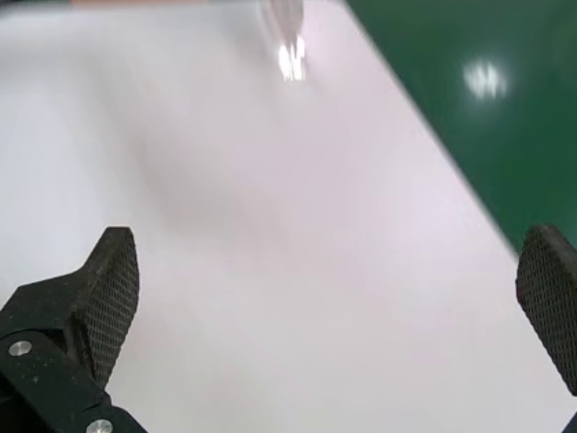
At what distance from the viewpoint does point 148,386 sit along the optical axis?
52.5 centimetres

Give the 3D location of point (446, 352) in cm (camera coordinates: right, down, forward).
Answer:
(14.5, 12.5, 55.1)

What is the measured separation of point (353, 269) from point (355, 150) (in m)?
0.179

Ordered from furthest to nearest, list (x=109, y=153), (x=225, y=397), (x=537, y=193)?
(x=537, y=193) > (x=109, y=153) > (x=225, y=397)

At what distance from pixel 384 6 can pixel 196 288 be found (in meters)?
1.804

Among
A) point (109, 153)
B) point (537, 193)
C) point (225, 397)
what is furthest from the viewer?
point (537, 193)

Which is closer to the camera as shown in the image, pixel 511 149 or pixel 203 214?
pixel 203 214

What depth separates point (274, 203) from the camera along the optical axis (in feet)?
2.188

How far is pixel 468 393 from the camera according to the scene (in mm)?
524

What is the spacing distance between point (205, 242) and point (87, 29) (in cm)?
46.1

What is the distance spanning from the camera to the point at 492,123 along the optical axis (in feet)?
5.659

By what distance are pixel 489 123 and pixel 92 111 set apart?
1.270m

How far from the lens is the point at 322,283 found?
0.597 meters

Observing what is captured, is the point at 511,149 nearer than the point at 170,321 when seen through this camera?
No

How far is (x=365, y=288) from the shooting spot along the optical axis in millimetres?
595

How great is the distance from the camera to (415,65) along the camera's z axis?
1913 millimetres

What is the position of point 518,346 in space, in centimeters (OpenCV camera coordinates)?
(21.3, 12.1, 55.4)

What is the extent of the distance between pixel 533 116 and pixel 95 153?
1.409 m

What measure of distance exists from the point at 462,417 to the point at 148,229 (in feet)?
1.180

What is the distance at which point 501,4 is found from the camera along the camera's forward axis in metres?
2.124

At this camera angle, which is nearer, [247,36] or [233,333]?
[233,333]

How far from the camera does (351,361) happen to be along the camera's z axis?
0.543 metres

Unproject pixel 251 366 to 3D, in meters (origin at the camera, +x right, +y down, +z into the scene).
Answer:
(-0.033, 0.134, 0.538)
